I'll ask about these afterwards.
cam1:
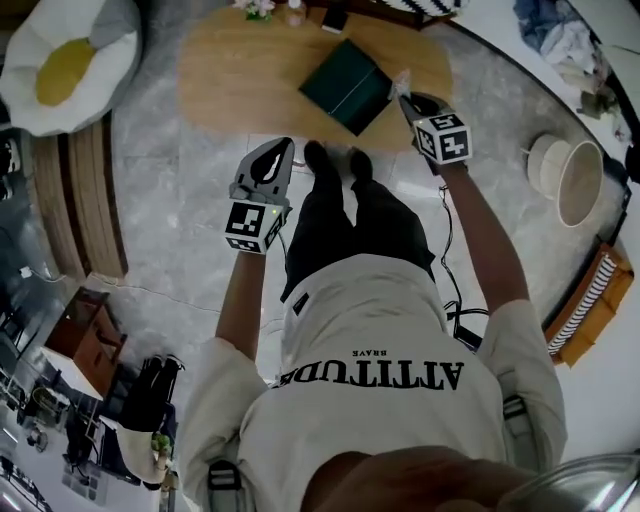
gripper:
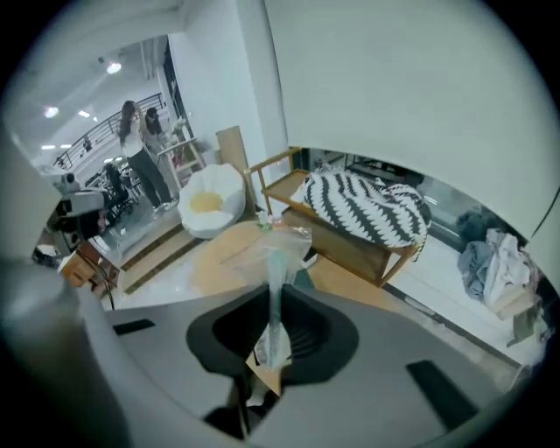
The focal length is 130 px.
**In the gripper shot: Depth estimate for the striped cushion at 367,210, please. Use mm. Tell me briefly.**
The striped cushion at 367,210 sits about 325 millimeters away.

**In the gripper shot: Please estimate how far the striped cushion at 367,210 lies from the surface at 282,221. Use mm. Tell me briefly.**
Best guess: 314 millimeters.

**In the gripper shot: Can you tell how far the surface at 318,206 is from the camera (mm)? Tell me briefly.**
Close to 425 millimeters.

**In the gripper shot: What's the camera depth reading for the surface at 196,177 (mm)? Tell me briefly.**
Looks like 1518 millimeters.

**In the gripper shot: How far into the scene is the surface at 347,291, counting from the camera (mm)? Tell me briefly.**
453 millimeters from the camera.

